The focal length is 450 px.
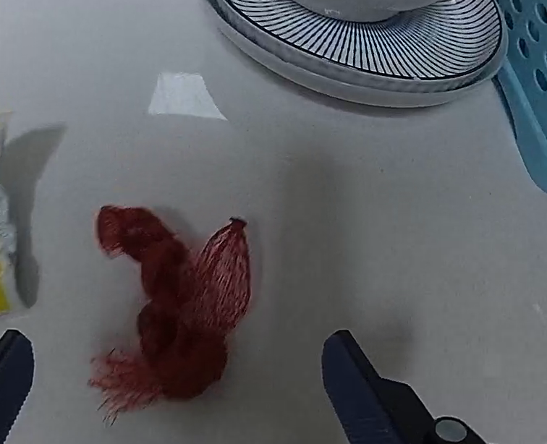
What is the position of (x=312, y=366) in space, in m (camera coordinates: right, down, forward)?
(0.018, 0.059, 0.179)

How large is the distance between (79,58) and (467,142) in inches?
9.07

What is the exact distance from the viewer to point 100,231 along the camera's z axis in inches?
6.55

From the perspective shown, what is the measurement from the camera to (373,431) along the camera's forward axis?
85 mm

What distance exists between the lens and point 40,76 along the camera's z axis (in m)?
0.23

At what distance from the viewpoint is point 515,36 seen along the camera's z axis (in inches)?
9.00

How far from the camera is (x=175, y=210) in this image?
0.20 metres

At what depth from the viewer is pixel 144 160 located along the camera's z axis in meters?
0.21

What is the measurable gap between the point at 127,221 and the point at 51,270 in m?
0.05

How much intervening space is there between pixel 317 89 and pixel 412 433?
17.2cm

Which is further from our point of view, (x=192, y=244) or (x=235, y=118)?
(x=235, y=118)

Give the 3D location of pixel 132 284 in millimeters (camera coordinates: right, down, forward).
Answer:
(-60, 27, 184)

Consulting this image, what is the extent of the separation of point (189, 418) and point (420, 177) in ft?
0.52

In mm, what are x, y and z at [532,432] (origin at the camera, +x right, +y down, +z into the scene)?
(134, 100, 176)

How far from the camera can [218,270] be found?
0.17 m

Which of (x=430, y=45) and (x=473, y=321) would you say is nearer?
(x=473, y=321)

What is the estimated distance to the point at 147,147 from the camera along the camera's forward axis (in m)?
0.21

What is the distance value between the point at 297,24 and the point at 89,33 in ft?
0.42

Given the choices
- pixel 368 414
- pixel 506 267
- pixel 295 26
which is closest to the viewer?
pixel 368 414

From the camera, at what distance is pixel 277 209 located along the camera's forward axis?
206 mm

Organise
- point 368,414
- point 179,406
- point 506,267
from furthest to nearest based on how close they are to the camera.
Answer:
point 506,267 > point 179,406 > point 368,414

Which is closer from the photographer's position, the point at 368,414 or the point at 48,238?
the point at 368,414

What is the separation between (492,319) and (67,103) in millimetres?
247
